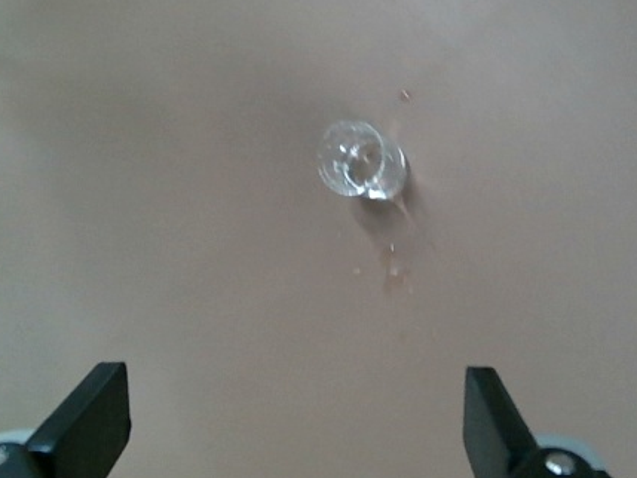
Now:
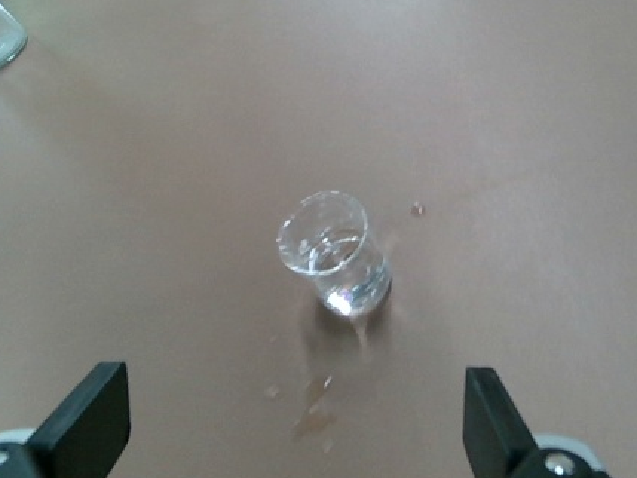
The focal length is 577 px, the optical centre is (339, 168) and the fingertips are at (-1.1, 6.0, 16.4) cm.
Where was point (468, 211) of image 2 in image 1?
[445, 82]
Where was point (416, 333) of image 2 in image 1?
[443, 193]
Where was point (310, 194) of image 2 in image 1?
[325, 127]
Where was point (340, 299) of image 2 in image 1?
[378, 191]
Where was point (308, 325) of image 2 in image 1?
[360, 214]
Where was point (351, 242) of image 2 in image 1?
[369, 144]
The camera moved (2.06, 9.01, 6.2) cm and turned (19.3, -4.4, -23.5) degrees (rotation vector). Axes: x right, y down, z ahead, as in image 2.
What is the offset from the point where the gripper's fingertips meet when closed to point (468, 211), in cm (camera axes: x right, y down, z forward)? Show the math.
In image 1: (445, 82)
Lens distortion: small
Corrected for the turn = (445, 82) rotated by (-19.3, 4.4, 23.5) degrees = (479, 334)
Shift in y = 334 − 211 = 123 px
Pixels from centre = 334 − 168 = 166 px
Depth = (focal length × move down − pixels from centre × move ahead) ÷ shift = (577 × 9.01 − 166 × 6.2) ÷ 123 = (5198.77 − 1029.2) ÷ 123 = 4169.57 ÷ 123 = 33.9 cm
Right of the camera = (x − centre x) × depth ÷ focal length = (468 − 339) × 33.9 ÷ 577 = 7.6 cm
Down from the camera = (y − centre y) × depth ÷ focal length = (211 − 168) × 33.9 ÷ 577 = 2.5 cm
From the fingertips = (right, down, depth) − fingertips = (7.6, 2.5, 33.9) − (-1.1, 6.0, 16.4) = (8.7, -3.5, 17.5) cm
If I closed now, would that point be between the fingertips? no
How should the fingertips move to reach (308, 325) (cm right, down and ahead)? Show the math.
In image 1: (360, 214)
Lens distortion: small
Corrected for the turn = (360, 214) rotated by (-19.3, 4.4, 23.5) degrees = (343, 433)
Shift in y = 433 − 325 = 108 px
Pixels from centre = 433 − 168 = 265 px
Depth = (focal length × move down − pixels from centre × move ahead) ÷ shift = (577 × 9.01 − 265 × 6.2) ÷ 108 = (5198.77 − 1643) ÷ 108 = 3555.77 ÷ 108 = 32.9 cm
Right of the camera = (x − centre x) × depth ÷ focal length = (308 − 339) × 32.9 ÷ 577 = -1.8 cm
Down from the camera = (y − centre y) × depth ÷ focal length = (325 − 168) × 32.9 ÷ 577 = 9.0 cm
From the fingertips = (right, down, depth) − fingertips = (-1.8, 9.0, 32.9) − (-1.1, 6.0, 16.4) = (-0.7, 3.0, 16.5) cm
If I closed now, would that point be between the fingertips? no
